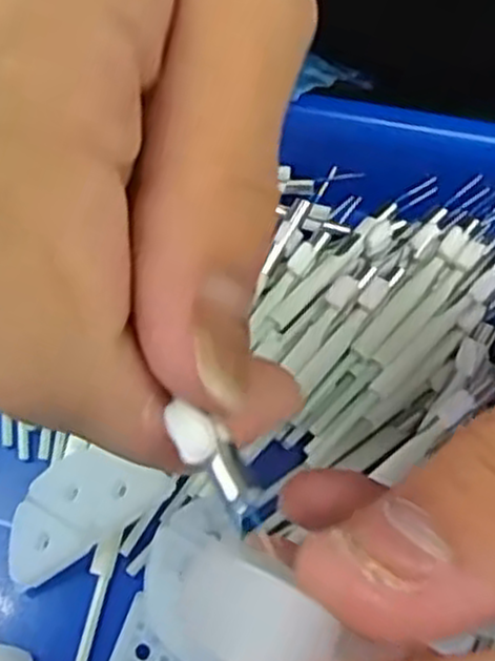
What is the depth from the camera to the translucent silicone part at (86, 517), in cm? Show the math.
Edge pixels: (11, 581), (172, 476)
Real size across the line of sight: about 4.2 cm
Size in the image = sqrt((172 - 11)^2 + (581 - 476)^2) = 192 px
Focal length: about 800 px
Depth = focal length * real size / size in the image = 800 * 4.2 / 192 = 17.5 cm
